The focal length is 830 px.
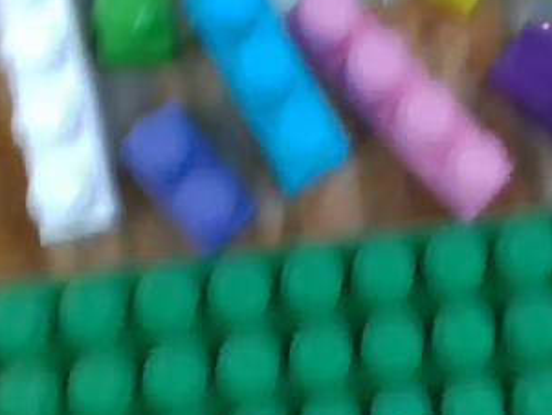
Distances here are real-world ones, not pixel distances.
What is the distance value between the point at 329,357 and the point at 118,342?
9.3 cm

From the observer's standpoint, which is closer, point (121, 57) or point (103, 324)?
point (103, 324)

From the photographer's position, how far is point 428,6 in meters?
0.406

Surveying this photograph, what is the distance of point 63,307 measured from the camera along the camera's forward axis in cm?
36.6

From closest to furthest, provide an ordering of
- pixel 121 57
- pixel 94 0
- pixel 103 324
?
1. pixel 103 324
2. pixel 121 57
3. pixel 94 0

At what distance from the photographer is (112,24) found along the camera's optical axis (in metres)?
0.375

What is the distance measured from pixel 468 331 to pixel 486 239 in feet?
0.138

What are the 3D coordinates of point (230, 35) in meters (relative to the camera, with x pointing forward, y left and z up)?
(0.361, 0.019, 0.073)

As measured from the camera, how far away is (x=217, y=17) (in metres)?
0.358

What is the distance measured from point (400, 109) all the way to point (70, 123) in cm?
14.6

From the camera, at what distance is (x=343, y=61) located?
1.239ft

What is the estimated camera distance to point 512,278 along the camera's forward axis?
0.354 metres

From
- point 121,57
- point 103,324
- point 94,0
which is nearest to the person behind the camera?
point 103,324

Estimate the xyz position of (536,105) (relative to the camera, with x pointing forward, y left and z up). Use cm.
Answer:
(36.7, -11.8, 4.6)

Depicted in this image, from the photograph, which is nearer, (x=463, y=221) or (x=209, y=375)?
(x=209, y=375)

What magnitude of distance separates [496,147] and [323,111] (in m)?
0.080

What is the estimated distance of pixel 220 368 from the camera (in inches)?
14.23

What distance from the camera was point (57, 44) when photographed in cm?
38.3

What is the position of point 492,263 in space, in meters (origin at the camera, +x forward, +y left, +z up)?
(0.363, -0.097, -0.025)

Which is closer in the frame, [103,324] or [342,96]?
[103,324]

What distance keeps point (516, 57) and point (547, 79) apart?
0.064ft

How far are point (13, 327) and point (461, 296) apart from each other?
193mm

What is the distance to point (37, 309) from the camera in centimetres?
36.8
